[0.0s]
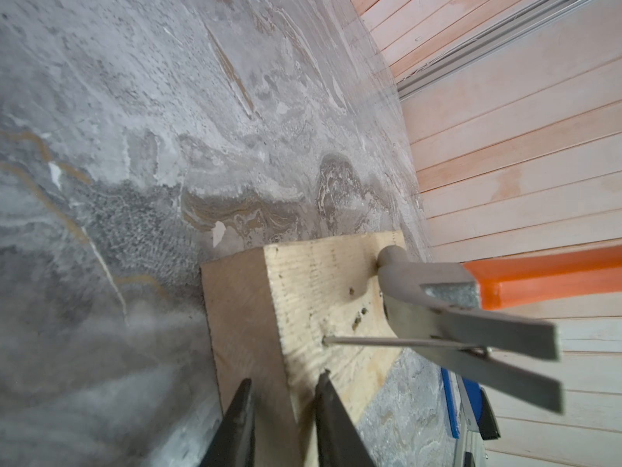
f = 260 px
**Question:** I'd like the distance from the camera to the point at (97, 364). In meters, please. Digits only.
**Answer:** 0.07

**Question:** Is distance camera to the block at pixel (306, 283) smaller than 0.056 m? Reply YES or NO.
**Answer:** NO.

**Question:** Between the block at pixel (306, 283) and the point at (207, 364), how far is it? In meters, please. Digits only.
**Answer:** 0.05

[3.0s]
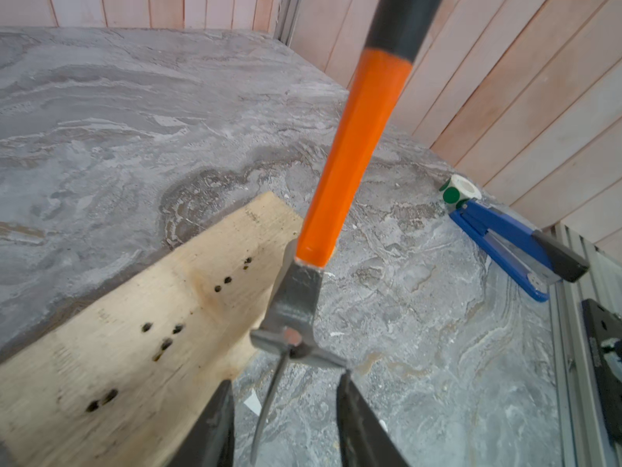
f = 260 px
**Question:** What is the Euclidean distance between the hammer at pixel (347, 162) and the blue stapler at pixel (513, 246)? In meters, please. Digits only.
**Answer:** 0.39

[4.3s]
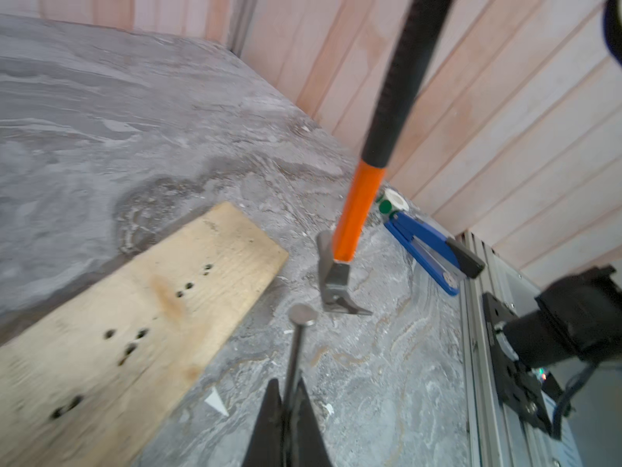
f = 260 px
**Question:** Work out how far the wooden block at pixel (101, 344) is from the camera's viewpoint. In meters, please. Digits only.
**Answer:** 0.12

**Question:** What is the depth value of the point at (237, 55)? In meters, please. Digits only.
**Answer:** 0.65

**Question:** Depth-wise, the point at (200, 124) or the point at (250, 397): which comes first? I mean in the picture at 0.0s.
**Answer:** point at (250, 397)

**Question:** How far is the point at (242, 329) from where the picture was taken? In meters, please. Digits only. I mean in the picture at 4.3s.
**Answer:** 0.21

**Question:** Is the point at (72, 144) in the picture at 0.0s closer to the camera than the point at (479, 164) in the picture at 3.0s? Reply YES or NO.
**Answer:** YES.

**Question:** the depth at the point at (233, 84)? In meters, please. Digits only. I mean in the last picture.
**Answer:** 0.50

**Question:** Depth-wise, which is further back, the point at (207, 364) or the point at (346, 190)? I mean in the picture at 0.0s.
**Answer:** point at (346, 190)

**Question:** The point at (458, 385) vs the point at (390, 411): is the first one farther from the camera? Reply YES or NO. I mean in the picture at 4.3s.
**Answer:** YES.

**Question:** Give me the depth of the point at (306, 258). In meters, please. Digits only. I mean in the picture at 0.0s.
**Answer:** 0.11

